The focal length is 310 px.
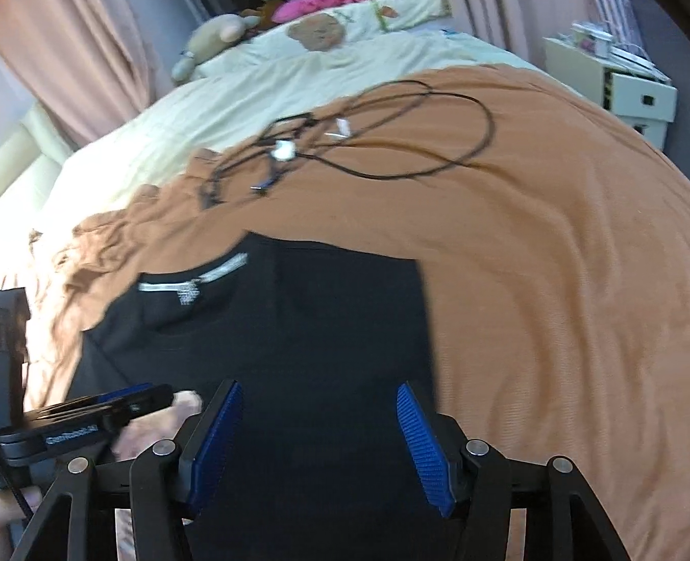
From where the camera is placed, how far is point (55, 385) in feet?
1.224

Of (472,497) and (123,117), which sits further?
(123,117)

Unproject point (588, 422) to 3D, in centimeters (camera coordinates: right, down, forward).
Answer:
(17.9, 9.5, 17.2)

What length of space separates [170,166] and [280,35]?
2.441ft

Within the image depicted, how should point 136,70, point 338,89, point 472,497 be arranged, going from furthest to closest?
point 136,70
point 338,89
point 472,497

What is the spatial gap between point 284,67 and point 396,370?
0.792 metres

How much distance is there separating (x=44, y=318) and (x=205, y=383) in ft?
2.031

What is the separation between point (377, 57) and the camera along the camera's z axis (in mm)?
642

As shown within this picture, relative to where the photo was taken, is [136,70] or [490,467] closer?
[490,467]

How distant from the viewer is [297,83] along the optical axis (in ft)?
2.157

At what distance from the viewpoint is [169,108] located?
0.765 meters

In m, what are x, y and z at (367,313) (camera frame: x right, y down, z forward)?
(0.016, 0.024, 0.243)

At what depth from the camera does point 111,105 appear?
40.20 inches

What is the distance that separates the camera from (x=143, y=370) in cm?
29.6

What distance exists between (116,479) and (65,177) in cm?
137.1

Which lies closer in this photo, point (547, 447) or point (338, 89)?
point (547, 447)

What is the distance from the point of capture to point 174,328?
307mm

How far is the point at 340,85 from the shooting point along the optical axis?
59.7cm

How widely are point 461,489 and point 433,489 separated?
0.011 m

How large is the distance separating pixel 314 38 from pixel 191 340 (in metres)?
1.125

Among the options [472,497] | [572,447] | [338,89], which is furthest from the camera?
[338,89]

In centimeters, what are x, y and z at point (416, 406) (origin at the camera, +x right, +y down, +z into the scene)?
(2.3, 3.9, 9.7)

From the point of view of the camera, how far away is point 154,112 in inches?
31.56
